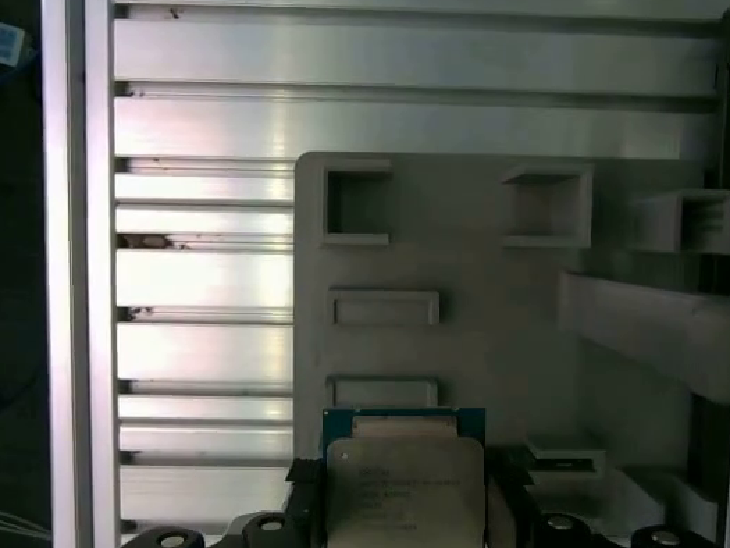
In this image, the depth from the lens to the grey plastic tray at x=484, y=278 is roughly 29.0 centimetres.
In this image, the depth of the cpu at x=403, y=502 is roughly 14.4 centimetres.
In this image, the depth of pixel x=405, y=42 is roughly 28.7 centimetres.
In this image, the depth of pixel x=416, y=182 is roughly 28.6 centimetres.
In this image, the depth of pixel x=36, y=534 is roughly 116.3 centimetres.
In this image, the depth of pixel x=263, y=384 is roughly 30.0 centimetres.
